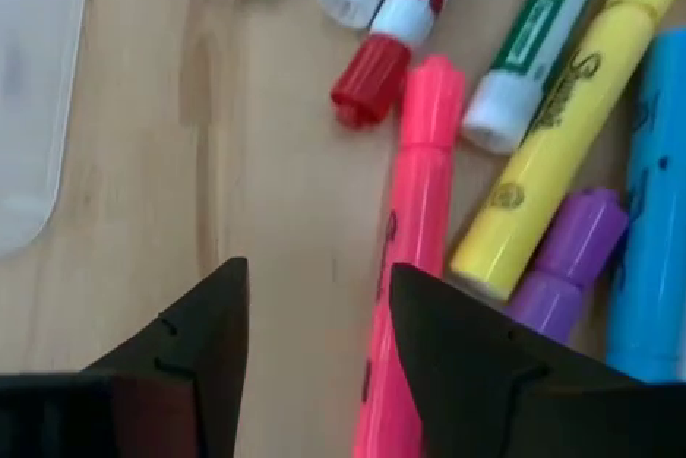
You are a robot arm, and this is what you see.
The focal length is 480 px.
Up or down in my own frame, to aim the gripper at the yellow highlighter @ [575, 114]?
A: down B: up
B: up
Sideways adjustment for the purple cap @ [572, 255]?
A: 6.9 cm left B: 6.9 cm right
B: 6.9 cm right
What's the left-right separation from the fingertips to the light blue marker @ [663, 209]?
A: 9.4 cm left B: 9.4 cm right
B: 9.4 cm right
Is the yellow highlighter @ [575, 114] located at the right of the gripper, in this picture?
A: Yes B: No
A: Yes
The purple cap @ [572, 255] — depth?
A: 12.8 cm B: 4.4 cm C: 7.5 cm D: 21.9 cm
A: 12.8 cm
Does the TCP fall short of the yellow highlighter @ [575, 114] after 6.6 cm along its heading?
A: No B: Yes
A: No
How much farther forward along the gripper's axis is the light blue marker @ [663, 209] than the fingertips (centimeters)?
2.3 cm.
